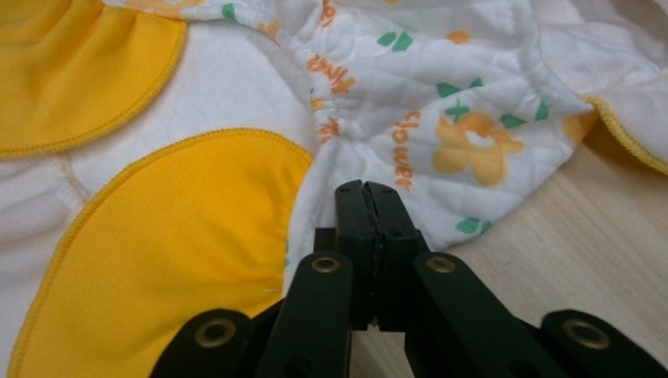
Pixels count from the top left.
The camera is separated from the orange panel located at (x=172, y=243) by 10.7 centimeters.
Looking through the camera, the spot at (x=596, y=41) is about 11.6 centimeters away.
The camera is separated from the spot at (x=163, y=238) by 10.9 centimeters.
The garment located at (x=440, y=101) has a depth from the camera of 9.7 centimeters.
